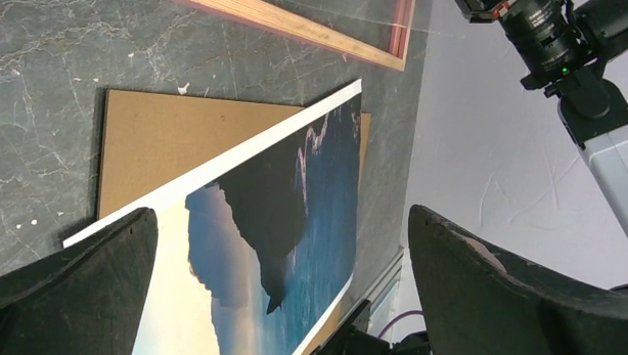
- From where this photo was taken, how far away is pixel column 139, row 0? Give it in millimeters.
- About 234 mm
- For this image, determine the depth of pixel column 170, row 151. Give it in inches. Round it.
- About 11 in
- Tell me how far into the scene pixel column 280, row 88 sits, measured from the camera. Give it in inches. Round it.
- About 15 in
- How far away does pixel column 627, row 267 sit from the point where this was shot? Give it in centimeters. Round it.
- About 76 cm
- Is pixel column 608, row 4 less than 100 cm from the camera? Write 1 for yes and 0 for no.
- 1
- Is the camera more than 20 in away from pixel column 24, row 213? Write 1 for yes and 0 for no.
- 0
